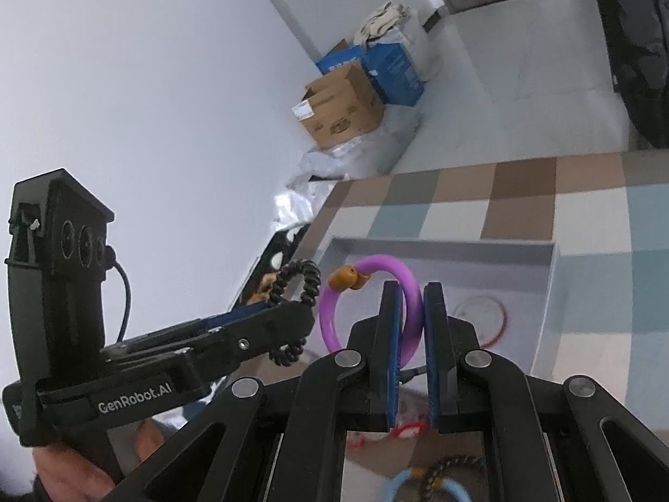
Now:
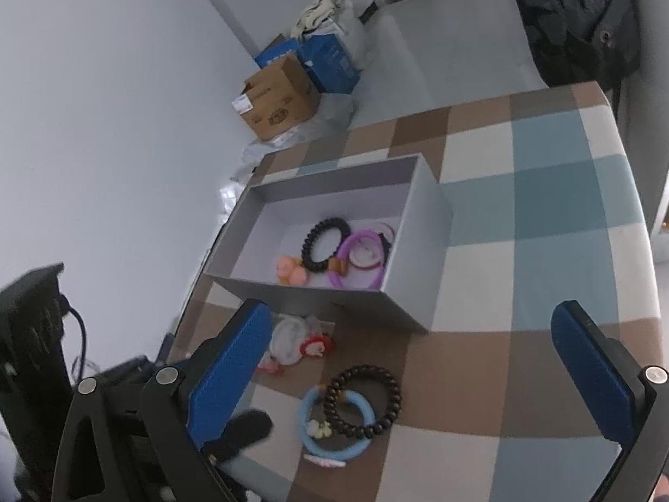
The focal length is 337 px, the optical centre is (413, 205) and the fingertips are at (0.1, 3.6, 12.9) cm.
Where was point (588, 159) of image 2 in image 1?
out of view
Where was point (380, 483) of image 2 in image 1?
out of view
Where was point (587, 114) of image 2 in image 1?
out of view
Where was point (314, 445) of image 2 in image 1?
out of view
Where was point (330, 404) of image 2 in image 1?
[426, 494]
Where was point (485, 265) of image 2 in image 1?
[601, 358]
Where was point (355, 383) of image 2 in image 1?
[454, 472]
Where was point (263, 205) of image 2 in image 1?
[347, 256]
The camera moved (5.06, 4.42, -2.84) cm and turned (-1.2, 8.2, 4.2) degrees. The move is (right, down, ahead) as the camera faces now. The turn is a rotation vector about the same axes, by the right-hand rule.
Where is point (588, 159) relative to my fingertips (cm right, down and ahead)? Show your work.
In image 1: out of view, so can't triangulate
Estimated depth ≈ 22.8 cm
Right of the camera ≈ 13.2 cm
Down from the camera ≈ -3.4 cm
Offset = (right, down, depth) - fingertips = (13.2, -3.4, 22.8) - (0.1, 3.6, 12.9) = (13.1, -7.0, 9.9) cm
Between the fingers? no
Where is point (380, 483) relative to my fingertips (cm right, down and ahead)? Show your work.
In image 1: out of view, so can't triangulate
Estimated depth ≈ 14.5 cm
Right of the camera ≈ -1.9 cm
Down from the camera ≈ 16.2 cm
Offset = (right, down, depth) - fingertips = (-1.9, 16.2, 14.5) - (0.1, 3.6, 12.9) = (-2.0, 12.6, 1.6) cm
Between the fingers? no
